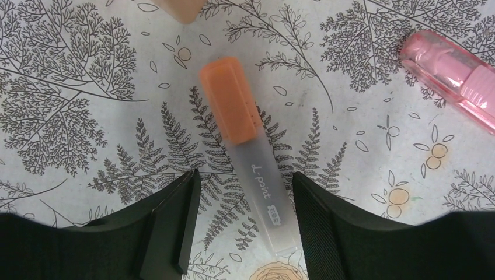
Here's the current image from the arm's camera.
Q: In a left-right flipped copy of this picture, which side would the pink highlighter at (449, 69) be on relative to the orange highlighter at (224, 81), left or right?
A: left
Q: To make space for a caption beside the orange highlighter at (224, 81), away from the pink highlighter at (449, 69), should the image be padded on the right or left edge?
A: left
